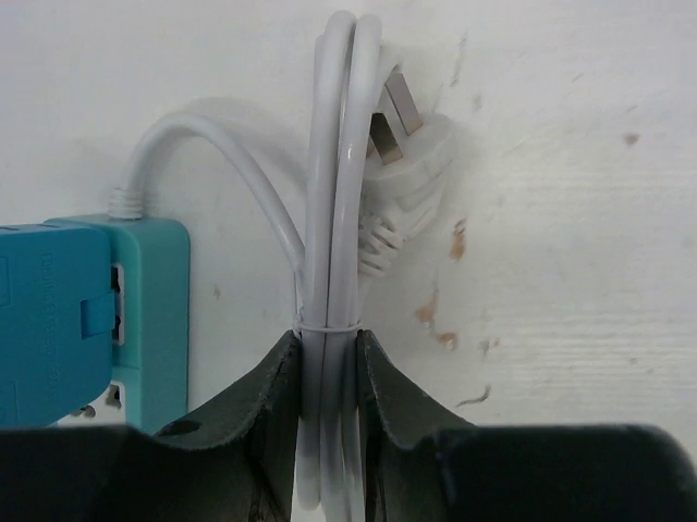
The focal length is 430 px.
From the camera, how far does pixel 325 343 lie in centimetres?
12.5

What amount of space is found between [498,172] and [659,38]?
0.066 metres

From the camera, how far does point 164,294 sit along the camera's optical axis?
17.5 cm

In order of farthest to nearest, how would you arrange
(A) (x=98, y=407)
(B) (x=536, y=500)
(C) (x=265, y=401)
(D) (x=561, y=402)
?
(A) (x=98, y=407)
(D) (x=561, y=402)
(C) (x=265, y=401)
(B) (x=536, y=500)

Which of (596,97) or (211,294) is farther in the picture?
(211,294)

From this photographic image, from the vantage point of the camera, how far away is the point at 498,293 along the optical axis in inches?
6.57

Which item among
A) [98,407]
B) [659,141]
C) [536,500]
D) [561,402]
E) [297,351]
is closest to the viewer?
[536,500]

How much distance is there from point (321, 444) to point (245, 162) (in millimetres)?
103

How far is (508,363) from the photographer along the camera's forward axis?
0.171 m

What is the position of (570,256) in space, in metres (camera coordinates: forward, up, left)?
(0.159, 0.003, -0.081)

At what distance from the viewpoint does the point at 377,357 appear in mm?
113

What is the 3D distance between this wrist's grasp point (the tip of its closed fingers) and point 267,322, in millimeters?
51

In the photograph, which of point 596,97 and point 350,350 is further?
point 596,97

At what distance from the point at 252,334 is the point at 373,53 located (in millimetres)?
128

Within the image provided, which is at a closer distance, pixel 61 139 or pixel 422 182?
pixel 422 182

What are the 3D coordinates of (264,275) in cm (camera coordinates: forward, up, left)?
(18.5, -0.5, 4.0)

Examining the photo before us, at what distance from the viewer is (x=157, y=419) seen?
0.596 feet

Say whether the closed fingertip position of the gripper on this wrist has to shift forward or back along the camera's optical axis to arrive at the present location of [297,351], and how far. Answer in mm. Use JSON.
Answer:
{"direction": "back", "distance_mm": 22}

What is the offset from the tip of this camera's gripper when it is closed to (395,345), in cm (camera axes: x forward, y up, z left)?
(3.1, -1.0, -2.5)

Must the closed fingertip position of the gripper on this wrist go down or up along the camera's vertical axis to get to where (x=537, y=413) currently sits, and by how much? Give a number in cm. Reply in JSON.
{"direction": "down", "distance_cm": 3.7}

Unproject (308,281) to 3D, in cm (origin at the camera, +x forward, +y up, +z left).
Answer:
(12.4, -0.5, 1.4)

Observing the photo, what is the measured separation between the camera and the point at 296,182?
0.572ft

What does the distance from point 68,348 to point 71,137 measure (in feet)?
0.346

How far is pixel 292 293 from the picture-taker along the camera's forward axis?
0.602 ft

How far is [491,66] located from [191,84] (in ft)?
0.395

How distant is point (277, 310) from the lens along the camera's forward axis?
0.187 meters

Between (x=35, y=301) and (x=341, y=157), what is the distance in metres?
0.104
